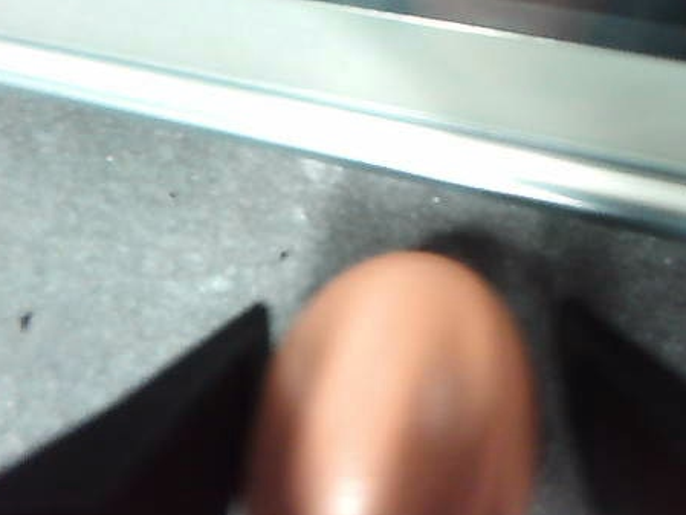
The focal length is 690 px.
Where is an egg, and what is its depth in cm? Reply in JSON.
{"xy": [396, 419], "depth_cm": 8.3}
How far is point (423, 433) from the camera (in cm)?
8.3
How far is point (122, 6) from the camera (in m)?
0.100
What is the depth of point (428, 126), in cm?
9.6
